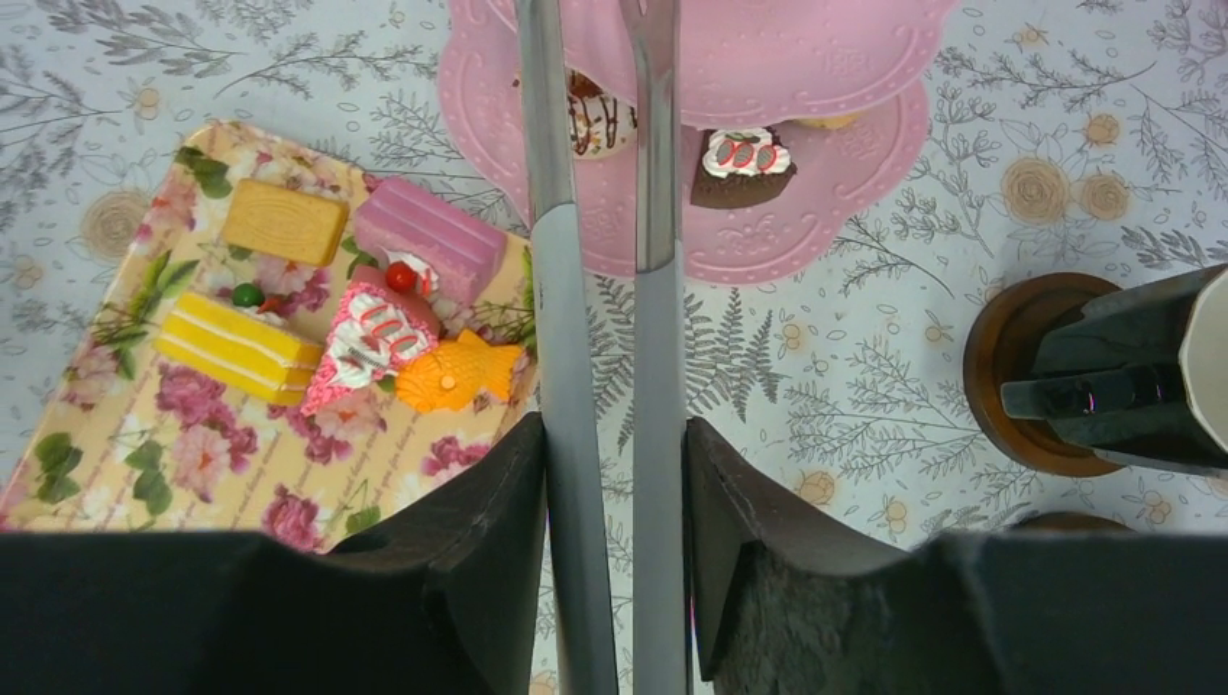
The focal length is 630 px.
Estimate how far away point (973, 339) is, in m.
0.333
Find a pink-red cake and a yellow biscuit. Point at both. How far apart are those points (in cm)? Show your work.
Pink-red cake: pixel (407, 223), depth ≈ 29.4 cm
Yellow biscuit: pixel (283, 223), depth ≈ 31.6 cm
Offset in the image plane ≈ 7.1 cm
Depth offset = 31.6 - 29.4 = 2.2 cm
Distance = √(offset in the image plane² + depth offset²) = √(7.1² + 2.2²) = 7.4 cm
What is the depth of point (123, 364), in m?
0.315
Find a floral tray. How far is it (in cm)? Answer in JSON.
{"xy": [160, 452], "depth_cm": 31.0}
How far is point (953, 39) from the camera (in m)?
0.355
